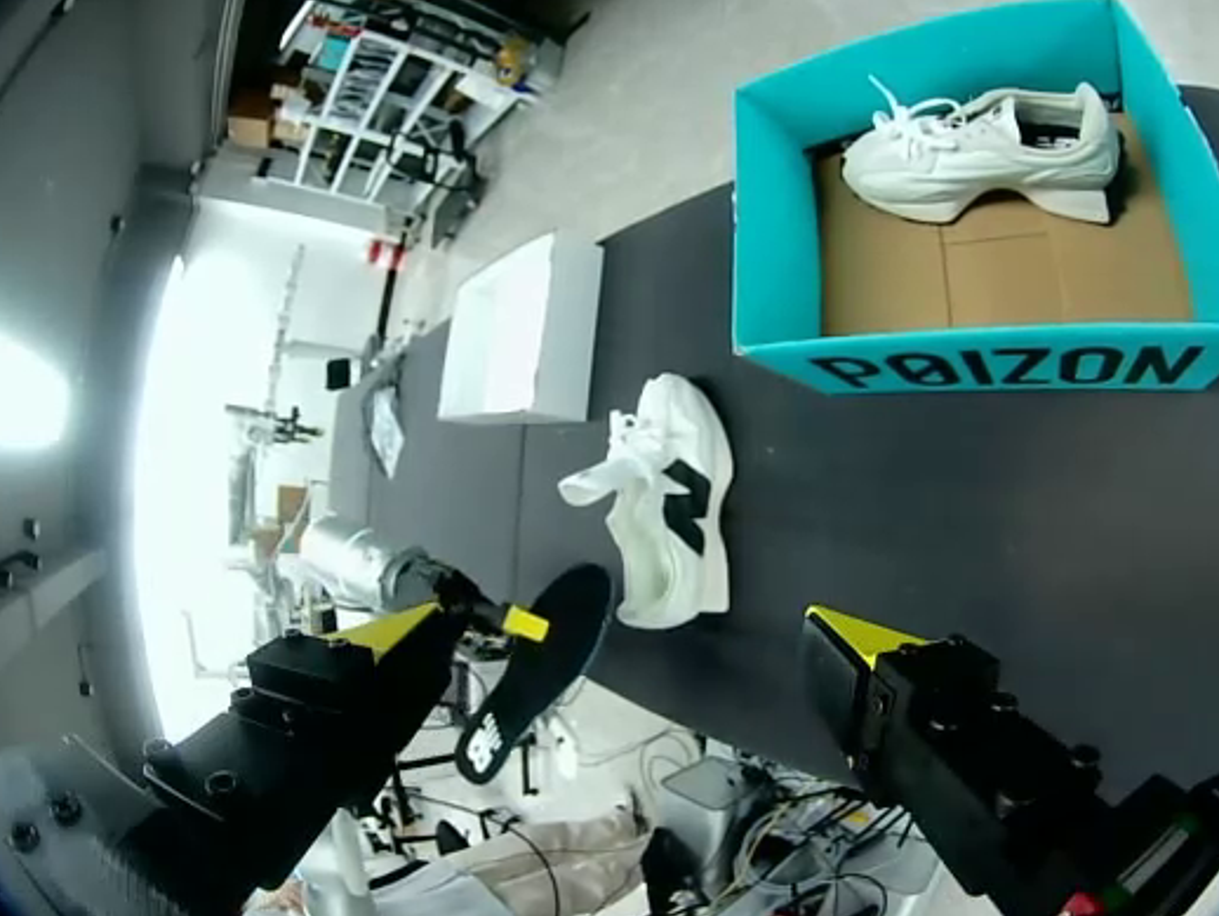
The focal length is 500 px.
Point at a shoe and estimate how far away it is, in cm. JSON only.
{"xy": [660, 488], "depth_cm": 51.6}
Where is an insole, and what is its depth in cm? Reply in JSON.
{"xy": [533, 667], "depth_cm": 44.7}
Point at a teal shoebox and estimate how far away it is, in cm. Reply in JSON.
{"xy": [1001, 356], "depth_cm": 26.1}
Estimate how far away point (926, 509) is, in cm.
38.8
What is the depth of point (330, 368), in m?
2.96
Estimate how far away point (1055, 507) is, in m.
0.30
